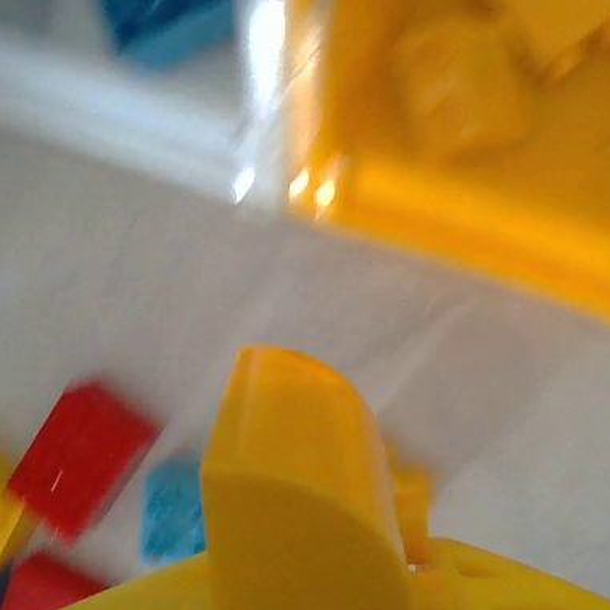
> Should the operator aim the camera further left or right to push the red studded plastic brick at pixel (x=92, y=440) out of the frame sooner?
right
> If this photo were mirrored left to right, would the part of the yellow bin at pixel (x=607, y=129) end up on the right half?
no
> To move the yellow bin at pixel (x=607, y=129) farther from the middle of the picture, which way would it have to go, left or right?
right
